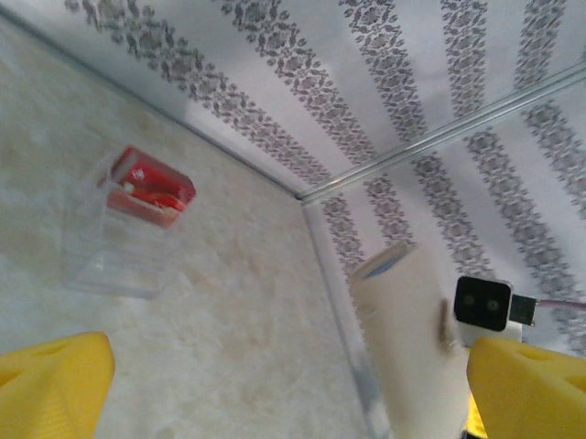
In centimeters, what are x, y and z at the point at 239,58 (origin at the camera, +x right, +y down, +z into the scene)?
(-7.2, -24.7, 54.1)

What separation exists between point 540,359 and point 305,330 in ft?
2.158

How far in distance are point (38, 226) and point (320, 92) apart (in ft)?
1.687

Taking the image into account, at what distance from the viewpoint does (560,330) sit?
0.729 metres

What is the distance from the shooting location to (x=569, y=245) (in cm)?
74.9

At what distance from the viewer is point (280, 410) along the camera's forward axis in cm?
52.9

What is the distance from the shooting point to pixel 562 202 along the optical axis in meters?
0.767

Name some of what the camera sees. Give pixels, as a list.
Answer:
- clear case [114, 251]

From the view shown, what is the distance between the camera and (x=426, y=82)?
2.373 ft

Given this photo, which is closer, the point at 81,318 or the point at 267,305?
the point at 81,318

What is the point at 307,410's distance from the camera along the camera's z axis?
592 mm

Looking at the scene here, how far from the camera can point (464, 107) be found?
2.770 ft

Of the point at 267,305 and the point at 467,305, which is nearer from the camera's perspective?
the point at 467,305

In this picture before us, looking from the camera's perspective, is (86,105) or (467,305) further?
(86,105)

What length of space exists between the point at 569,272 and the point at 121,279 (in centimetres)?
84.6

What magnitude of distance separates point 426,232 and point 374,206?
5.92 inches

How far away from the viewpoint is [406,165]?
951 mm

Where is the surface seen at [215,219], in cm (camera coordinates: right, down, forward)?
(-11.5, -0.4, 58.0)
